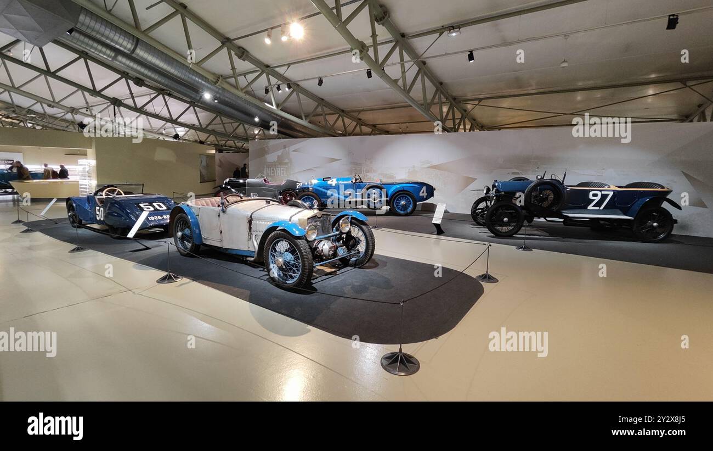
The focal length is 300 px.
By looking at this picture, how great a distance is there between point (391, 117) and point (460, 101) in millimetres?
4164

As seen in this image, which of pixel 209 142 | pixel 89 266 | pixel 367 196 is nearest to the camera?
pixel 89 266

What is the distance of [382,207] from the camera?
10.7m

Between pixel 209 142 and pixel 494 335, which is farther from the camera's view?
pixel 209 142

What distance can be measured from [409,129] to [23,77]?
17.4 m

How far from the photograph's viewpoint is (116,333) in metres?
2.88

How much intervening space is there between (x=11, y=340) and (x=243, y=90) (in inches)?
374

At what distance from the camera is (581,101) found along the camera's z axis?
35.7 ft

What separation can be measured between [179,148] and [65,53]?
735 centimetres

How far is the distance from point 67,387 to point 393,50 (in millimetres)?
8112

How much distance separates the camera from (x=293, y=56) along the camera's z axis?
889 cm

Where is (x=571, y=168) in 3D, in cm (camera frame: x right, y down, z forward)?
(699, -186, 969)

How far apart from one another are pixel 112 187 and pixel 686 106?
60.5ft

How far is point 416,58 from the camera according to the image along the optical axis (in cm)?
823

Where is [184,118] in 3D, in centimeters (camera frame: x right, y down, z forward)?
(-976, -602, 1684)

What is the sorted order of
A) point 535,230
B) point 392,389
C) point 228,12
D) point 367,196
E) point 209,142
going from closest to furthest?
point 392,389 < point 228,12 < point 535,230 < point 367,196 < point 209,142

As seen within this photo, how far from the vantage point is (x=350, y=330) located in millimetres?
2994

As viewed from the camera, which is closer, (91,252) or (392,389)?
(392,389)

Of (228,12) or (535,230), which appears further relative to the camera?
(535,230)

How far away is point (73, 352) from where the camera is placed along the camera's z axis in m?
2.57

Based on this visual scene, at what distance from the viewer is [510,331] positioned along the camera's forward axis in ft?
9.93

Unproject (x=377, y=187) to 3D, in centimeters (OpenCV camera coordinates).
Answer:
(75, -134, 1056)

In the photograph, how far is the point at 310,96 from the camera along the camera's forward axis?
1238 cm
